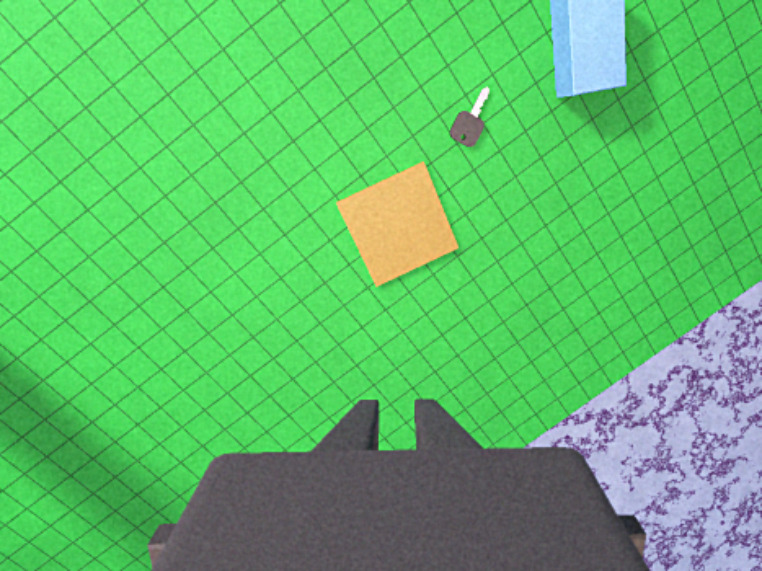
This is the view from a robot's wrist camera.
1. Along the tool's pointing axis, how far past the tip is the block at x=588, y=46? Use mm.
289
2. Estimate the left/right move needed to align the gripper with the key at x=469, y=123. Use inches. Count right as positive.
2.3
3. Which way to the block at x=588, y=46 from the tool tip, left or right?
right
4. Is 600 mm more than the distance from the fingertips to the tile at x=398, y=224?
yep
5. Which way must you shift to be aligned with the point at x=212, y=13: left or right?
left
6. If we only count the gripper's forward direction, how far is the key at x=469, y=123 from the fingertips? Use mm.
306
